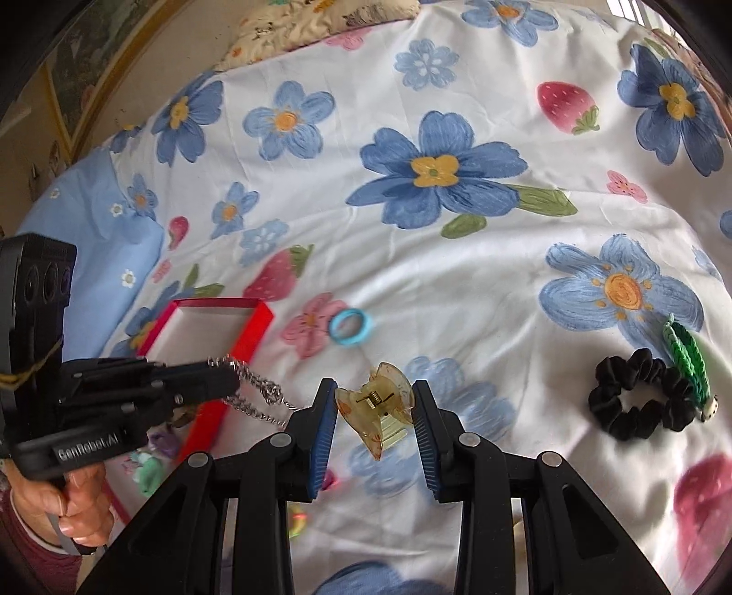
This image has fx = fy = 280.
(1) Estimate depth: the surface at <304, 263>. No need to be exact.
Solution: About 14 in from the camera.
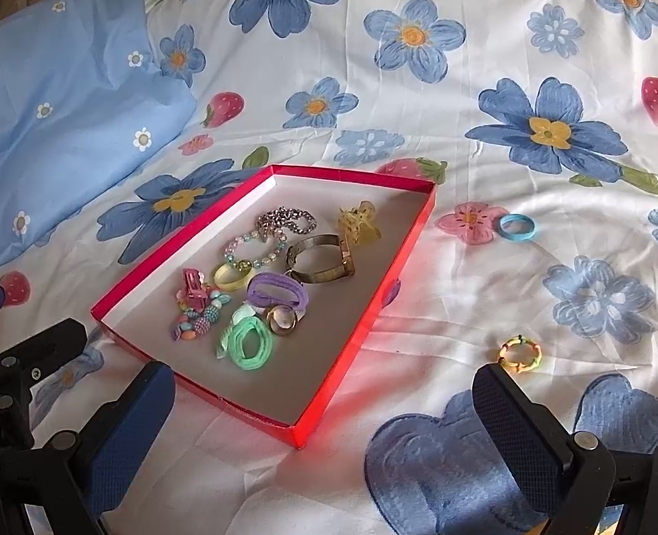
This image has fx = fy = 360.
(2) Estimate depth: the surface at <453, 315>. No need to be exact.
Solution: About 10 in from the camera.
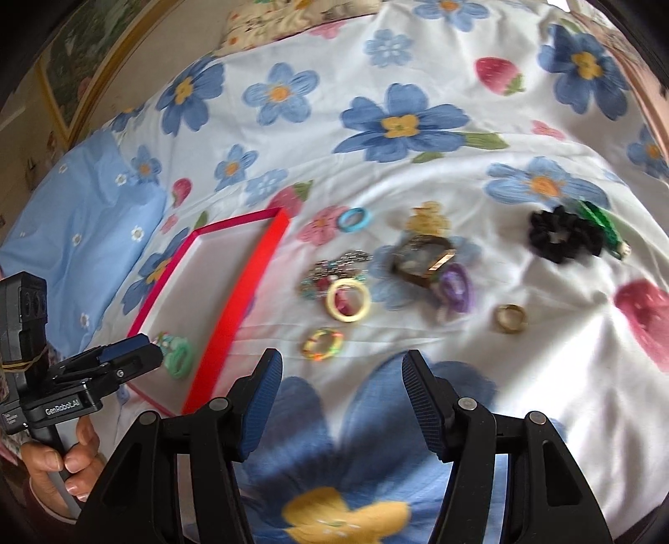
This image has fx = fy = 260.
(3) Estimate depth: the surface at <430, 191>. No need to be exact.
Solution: About 11 in from the camera.
